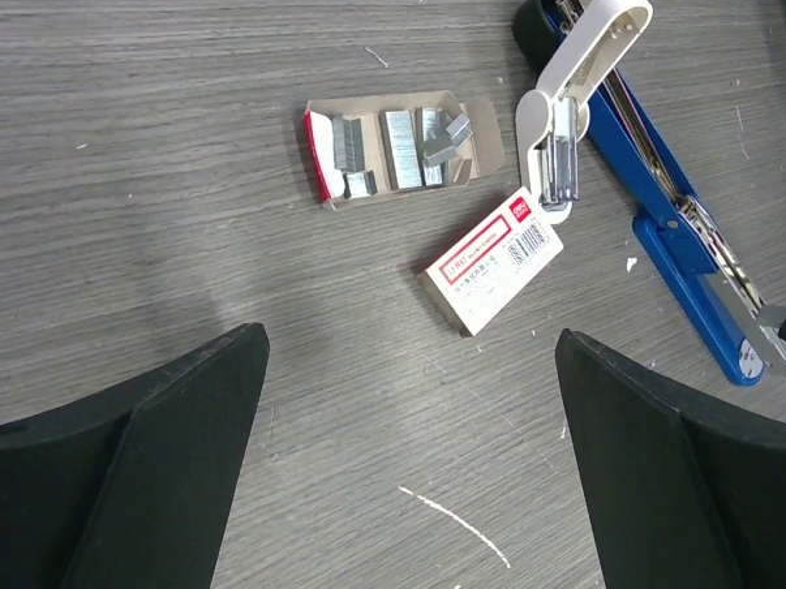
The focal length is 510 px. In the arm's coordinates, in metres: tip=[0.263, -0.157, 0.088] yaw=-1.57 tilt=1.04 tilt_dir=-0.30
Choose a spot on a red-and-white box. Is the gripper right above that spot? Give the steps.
Red-and-white box: pixel (485, 270)
Spot straight below the gripper: (330, 331)
Offset right in the picture: about 0.066 m
Offset up in the picture: about 0.028 m
Picture right, in the arm's axes = (cos(yaw), sin(yaw)) = (cos(-1.57), sin(-1.57)) = (0.001, -1.000)
Picture up, in the arm's axes = (-sin(yaw), cos(yaw)) = (1.000, 0.001)
Move = offset right * picture right + offset up * picture up = 0.066 * (0.001, -1.000) + 0.028 * (1.000, 0.001) = (0.028, -0.066) m
Target = tip + move = (0.263, -0.157) + (0.028, -0.066) = (0.291, -0.223) m
Distance to move = sqrt(0.028^2 + (-0.066)^2) = 0.072 m
Lined up (within 0.02 m)? 0.072 >= 0.02, so no
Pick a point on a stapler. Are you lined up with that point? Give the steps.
Stapler: pixel (679, 233)
Spot straight below the gripper: (330, 331)
Offset right in the picture: about 0.196 m
Offset up in the picture: about 0.055 m
Picture right, in the arm's axes = (cos(yaw), sin(yaw)) = (cos(-1.57), sin(-1.57)) = (0.001, -1.000)
Picture up, in the arm's axes = (-sin(yaw), cos(yaw)) = (1.000, 0.001)
Move = offset right * picture right + offset up * picture up = 0.196 * (0.001, -1.000) + 0.055 * (1.000, 0.001) = (0.055, -0.196) m
Target = tip + move = (0.263, -0.157) + (0.055, -0.196) = (0.318, -0.353) m
Distance to move = sqrt(0.055^2 + (-0.196)^2) = 0.204 m
Lined up (within 0.02 m)? 0.204 >= 0.02, so no
